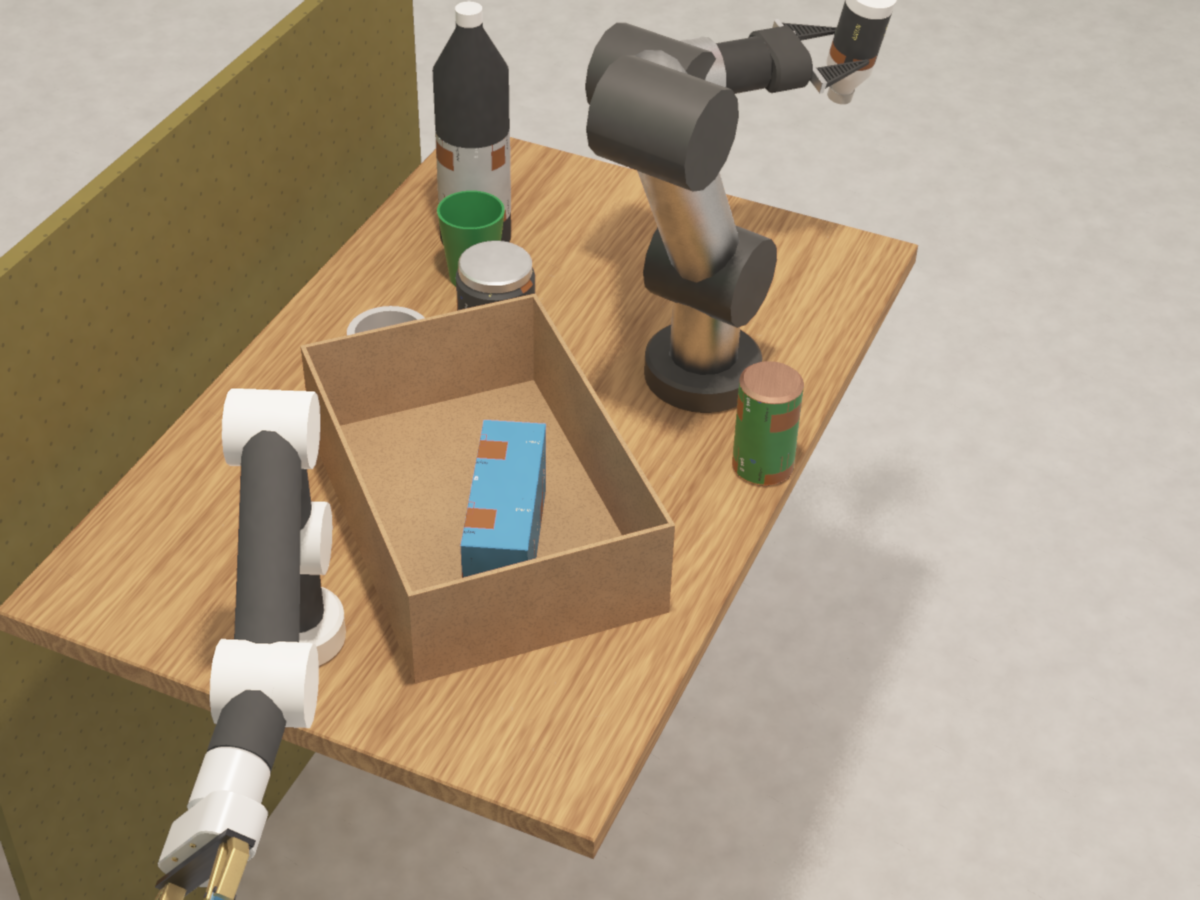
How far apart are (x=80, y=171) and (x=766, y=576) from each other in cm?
183.9

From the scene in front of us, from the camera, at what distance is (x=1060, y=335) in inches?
141.19

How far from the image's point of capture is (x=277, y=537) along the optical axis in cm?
147.2

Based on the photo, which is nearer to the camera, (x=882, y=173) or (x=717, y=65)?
(x=717, y=65)

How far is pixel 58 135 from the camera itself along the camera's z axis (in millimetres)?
4045

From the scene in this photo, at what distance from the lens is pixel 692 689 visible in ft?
9.494

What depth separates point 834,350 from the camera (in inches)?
82.45

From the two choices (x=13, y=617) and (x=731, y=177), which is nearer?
(x=13, y=617)

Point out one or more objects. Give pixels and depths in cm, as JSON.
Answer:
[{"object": "cup", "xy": [468, 223], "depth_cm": 216.7}, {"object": "can", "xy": [767, 422], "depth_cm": 185.9}]

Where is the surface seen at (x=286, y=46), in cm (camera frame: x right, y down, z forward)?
(-36.1, -46.5, 209.9)

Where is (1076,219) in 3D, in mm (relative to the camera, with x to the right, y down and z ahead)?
(1016, -491, 3883)

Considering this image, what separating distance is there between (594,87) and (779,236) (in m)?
0.403

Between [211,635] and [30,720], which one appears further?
[30,720]

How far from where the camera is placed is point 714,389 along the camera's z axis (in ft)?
6.514

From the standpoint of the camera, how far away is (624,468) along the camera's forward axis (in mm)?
1797

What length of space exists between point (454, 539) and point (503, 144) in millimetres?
530

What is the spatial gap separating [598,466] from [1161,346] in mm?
2026

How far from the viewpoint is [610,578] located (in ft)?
5.641
